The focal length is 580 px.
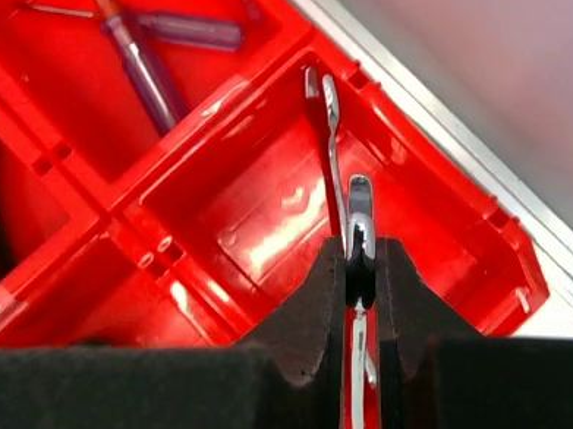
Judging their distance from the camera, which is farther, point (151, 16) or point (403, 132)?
point (151, 16)

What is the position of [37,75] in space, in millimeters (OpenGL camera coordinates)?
(-128, 73, -311)

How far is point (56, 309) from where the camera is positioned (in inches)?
11.32

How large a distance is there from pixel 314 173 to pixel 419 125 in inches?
2.81

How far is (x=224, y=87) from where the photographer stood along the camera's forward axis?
253 mm

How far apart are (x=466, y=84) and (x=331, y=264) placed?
0.698 ft

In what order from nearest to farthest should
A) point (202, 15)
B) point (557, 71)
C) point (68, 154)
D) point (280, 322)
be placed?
1. point (280, 322)
2. point (557, 71)
3. point (68, 154)
4. point (202, 15)

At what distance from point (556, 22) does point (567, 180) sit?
11.5 cm

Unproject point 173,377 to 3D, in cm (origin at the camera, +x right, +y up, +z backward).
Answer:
(-0.6, -0.9, -3.6)

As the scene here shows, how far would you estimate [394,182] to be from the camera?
321mm

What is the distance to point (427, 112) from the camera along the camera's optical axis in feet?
1.119

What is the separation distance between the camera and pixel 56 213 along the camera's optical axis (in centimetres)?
32.8

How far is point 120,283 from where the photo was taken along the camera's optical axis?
1.082 ft

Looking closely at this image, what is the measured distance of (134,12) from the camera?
327 millimetres

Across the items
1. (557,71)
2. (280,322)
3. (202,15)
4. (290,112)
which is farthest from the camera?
(202,15)

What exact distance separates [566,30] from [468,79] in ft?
0.305

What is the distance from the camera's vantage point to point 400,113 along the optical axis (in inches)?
9.83

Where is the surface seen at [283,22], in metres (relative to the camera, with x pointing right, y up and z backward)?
(-0.001, 0.085, -0.253)

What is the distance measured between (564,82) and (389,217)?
4.88 inches

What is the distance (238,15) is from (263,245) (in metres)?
0.126

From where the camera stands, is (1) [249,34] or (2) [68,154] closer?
(2) [68,154]

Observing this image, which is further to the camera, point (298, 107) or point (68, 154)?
point (298, 107)

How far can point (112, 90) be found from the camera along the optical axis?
33.7 cm
